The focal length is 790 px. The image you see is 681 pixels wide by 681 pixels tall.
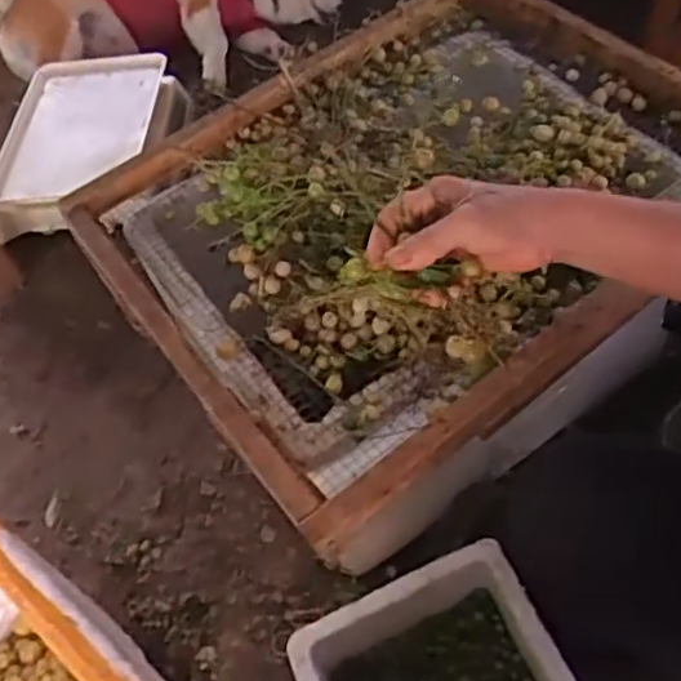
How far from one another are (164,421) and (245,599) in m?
0.262

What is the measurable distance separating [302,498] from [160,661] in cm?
39.4

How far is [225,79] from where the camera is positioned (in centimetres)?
143.6

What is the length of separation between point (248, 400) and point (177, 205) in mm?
256

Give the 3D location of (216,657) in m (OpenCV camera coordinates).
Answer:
(-0.131, 0.335, 0.866)

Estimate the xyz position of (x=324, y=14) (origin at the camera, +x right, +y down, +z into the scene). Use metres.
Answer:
(-0.030, -0.614, 1.468)

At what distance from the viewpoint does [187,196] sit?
842 mm

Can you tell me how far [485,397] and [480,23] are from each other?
505mm

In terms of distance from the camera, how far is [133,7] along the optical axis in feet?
4.915

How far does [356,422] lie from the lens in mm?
650

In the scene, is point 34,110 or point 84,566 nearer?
point 84,566

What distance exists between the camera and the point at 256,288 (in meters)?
0.728

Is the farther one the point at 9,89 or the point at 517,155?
the point at 9,89

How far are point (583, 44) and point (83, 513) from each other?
796 mm

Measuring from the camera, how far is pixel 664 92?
797 mm

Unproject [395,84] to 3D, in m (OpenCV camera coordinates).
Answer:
(0.062, -0.288, 0.876)

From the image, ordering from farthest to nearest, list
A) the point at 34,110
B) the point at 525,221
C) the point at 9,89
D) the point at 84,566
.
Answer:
the point at 9,89
the point at 34,110
the point at 84,566
the point at 525,221

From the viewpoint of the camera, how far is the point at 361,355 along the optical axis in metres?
0.684

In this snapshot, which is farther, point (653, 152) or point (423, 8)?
point (423, 8)

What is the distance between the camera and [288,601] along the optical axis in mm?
885

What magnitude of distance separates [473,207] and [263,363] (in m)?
0.286

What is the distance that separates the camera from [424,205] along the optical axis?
1.643ft

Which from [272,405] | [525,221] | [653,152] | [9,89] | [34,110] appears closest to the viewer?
[525,221]
